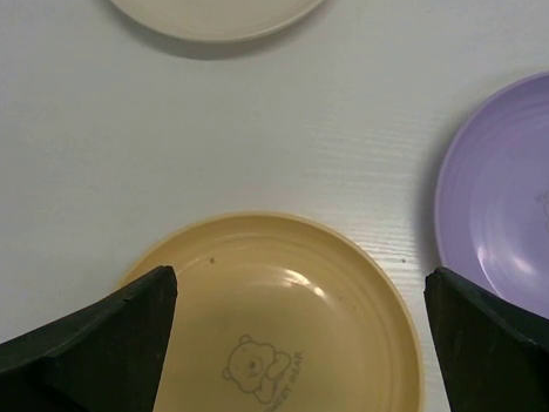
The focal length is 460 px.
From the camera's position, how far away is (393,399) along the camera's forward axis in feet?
0.900

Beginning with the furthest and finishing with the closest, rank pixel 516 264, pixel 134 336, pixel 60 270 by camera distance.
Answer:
pixel 60 270, pixel 516 264, pixel 134 336

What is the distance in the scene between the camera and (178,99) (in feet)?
1.065

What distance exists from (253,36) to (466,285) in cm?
24.5

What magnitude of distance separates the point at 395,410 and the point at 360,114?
7.54 inches

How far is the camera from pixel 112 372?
10.2cm

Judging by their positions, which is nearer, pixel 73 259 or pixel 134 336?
pixel 134 336

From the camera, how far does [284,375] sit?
0.285m

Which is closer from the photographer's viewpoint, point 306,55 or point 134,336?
point 134,336

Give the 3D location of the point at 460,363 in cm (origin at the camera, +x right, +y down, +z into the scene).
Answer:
(4.7, 4.0, 11.4)

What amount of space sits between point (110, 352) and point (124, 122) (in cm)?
24.8

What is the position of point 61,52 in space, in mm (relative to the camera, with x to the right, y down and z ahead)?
(-150, -109, 336)

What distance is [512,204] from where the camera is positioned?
0.960ft

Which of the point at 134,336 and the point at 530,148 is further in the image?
the point at 530,148

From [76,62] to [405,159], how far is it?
0.239 m

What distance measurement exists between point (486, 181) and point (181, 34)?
226 mm

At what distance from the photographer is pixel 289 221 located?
28.6 centimetres

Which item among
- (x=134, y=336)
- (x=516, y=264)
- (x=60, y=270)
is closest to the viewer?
(x=134, y=336)

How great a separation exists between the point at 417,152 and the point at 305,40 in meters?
0.111

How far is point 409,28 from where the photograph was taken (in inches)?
12.73

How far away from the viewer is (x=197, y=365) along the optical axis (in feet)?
0.950

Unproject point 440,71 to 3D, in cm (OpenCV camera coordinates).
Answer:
(11.7, -9.5, 31.7)

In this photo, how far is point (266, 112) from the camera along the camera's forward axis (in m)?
0.319
